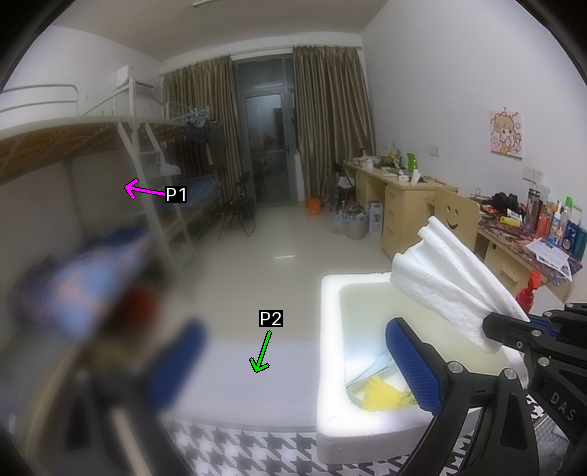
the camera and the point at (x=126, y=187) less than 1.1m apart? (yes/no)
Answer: No
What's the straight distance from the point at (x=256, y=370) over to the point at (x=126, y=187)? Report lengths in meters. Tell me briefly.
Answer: As the crow flies, the point at (x=256, y=370) to the point at (x=126, y=187) is 2.98m.
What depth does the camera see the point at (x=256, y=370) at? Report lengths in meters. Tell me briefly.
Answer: The point at (x=256, y=370) appears at a camera distance of 0.31m.
